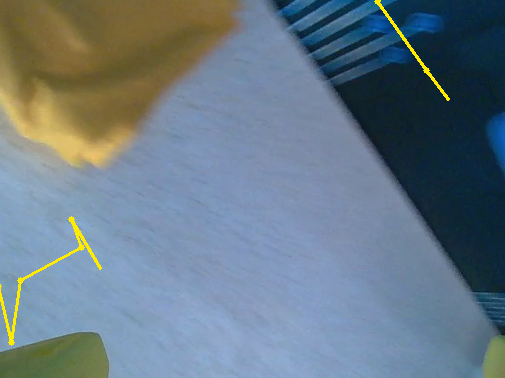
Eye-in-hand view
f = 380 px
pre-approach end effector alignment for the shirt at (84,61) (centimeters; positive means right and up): -12.2, 5.4
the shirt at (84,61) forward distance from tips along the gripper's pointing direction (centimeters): 16.4
